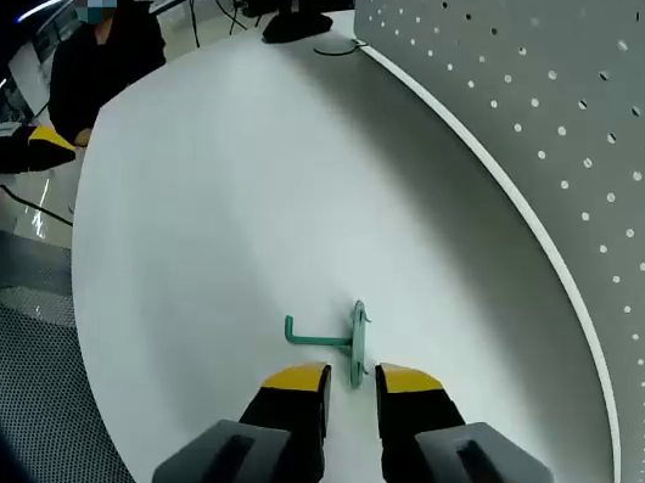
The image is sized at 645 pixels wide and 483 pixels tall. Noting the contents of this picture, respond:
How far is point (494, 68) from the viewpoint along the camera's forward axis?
118mm

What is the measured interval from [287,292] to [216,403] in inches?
3.19

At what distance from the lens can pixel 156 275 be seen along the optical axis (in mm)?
150

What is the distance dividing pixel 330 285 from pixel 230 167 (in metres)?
0.116

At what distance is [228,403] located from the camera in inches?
4.65

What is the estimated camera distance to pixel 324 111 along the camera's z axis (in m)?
0.201

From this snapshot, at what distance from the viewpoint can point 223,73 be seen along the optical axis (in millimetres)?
245

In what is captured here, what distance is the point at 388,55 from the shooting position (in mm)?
217

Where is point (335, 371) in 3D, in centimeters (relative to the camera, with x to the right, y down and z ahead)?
(0.6, 6.9, 12.4)

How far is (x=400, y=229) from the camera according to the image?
155 mm

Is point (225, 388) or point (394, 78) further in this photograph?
point (394, 78)

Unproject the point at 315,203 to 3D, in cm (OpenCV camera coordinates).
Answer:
(-0.4, -2.4, 16.4)

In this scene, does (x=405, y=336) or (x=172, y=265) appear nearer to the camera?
(x=405, y=336)

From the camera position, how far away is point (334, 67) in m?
0.233

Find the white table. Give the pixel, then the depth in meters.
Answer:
(212, 189), 0.174 meters

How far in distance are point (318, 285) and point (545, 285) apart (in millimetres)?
163

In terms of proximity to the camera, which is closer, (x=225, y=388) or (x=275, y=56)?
(x=225, y=388)

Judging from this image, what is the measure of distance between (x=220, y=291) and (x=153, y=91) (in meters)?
0.308
